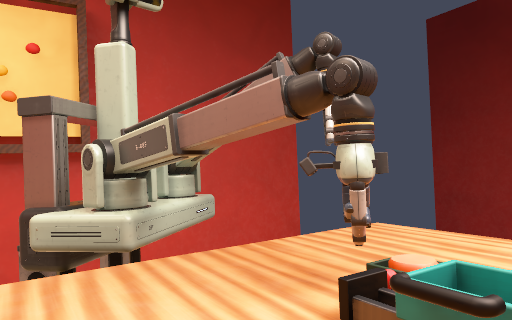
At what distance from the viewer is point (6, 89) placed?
2279 mm

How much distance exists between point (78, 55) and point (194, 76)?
0.84 metres

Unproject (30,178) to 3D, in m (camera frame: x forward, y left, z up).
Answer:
(1.047, 0.607, -0.050)

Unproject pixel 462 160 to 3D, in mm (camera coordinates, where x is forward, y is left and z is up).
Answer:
(4888, -2596, -6)

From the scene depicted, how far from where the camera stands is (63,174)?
1.06 meters

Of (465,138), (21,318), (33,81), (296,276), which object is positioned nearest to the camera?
(21,318)

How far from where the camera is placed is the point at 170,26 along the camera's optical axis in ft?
9.54

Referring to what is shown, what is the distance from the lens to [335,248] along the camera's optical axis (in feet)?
2.77

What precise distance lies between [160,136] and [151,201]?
11.30 inches

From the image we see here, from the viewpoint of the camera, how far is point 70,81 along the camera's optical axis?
2.46m

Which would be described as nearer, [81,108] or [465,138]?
[81,108]

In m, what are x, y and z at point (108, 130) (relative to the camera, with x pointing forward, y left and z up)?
(1.180, 0.448, 0.090)

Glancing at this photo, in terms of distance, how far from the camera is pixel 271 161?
3350 millimetres

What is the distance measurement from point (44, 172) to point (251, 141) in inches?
89.86

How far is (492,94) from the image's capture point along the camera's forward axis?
4563 millimetres

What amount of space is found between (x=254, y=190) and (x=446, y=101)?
10.598 feet

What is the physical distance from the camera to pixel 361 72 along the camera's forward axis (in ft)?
1.79

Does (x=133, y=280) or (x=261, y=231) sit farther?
(x=261, y=231)

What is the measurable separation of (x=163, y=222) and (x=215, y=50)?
2317 mm

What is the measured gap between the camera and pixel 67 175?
1076mm

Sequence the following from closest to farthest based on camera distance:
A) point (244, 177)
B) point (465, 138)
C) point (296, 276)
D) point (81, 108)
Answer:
point (296, 276), point (81, 108), point (244, 177), point (465, 138)

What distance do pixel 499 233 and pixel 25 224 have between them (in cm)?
497.6
